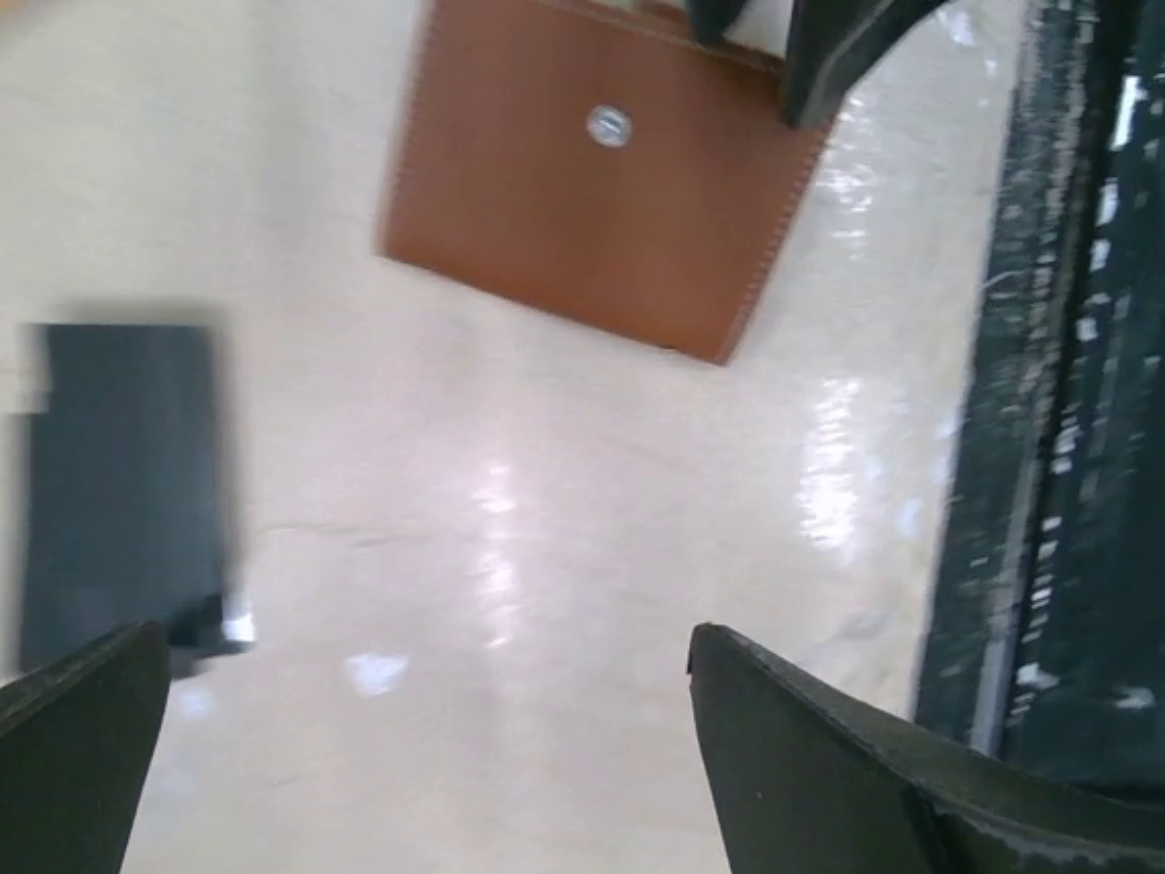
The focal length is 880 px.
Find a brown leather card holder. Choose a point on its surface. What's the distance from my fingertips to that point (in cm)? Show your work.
Where the fingertips would meet: pixel (423, 642), depth ~ 14.8 cm
Brown leather card holder: pixel (604, 164), depth ~ 22.0 cm
Forward = object depth - fingertip depth = 22.0 - 14.8 = 7.2 cm
Right of the fingertips ~ 4.2 cm
Down from the fingertips ~ -10.8 cm
Total distance = sqrt(forward**2 + right**2 + down**2) = sqrt(7.2**2 + 4.2**2 + (-10.8)**2) = 13.6 cm
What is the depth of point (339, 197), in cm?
25.8
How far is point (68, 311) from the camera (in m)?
0.274
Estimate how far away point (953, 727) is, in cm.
29.2
